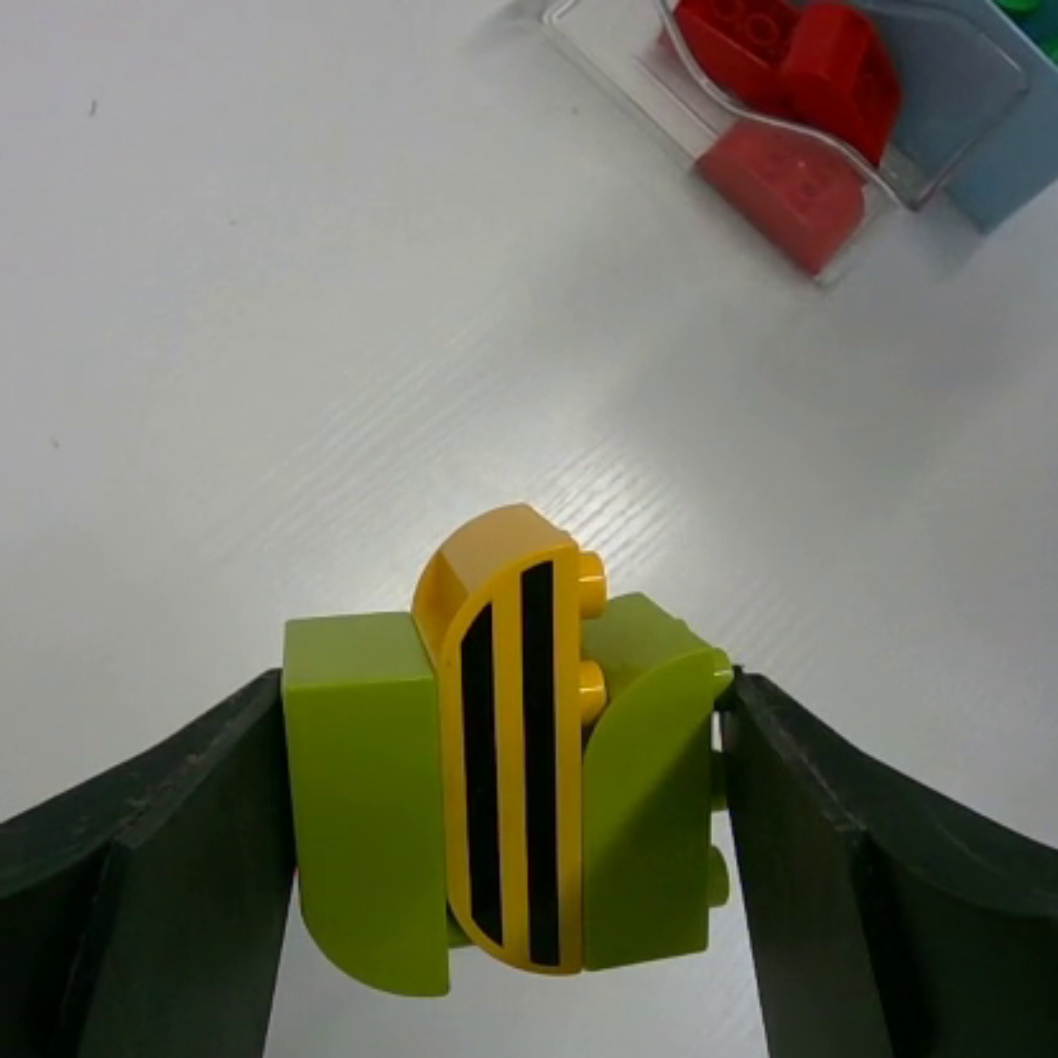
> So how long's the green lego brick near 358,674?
2.0 inches
